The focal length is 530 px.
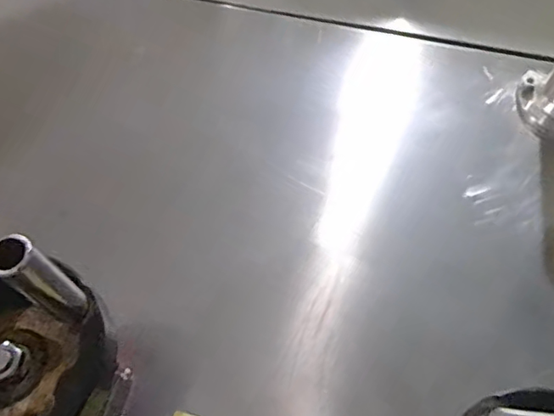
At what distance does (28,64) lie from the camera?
1.731ft

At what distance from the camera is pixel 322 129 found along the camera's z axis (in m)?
0.592

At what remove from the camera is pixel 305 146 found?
1.972 feet

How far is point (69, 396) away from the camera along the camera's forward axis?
0.781ft

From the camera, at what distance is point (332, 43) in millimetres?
557

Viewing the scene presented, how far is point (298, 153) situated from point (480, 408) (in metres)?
0.414

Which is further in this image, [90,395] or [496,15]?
[496,15]

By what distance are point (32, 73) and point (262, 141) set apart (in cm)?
25.0

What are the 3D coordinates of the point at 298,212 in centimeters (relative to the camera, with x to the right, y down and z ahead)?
(2.5, 0.4, 61.9)

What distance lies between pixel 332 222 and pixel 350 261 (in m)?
0.048

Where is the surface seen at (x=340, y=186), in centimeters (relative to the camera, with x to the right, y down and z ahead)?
(7.3, -2.6, 60.1)

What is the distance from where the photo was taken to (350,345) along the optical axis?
0.582 metres

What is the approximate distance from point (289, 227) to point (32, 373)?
395mm

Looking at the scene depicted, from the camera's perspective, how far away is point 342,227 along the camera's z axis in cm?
60.6

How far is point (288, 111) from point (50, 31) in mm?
261

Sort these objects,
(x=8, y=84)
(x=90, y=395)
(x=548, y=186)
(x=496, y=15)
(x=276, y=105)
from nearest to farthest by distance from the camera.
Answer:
(x=90, y=395) < (x=548, y=186) < (x=8, y=84) < (x=276, y=105) < (x=496, y=15)

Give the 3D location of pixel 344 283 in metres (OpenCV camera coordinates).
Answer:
(0.076, 0.084, 0.600)

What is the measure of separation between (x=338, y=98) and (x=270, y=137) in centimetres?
8.9

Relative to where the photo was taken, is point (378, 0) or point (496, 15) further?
point (496, 15)

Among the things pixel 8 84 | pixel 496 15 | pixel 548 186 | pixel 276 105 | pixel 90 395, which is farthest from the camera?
pixel 496 15

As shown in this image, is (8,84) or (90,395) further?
(8,84)

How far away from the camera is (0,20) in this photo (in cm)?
50.8

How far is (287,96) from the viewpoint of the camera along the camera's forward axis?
585 millimetres
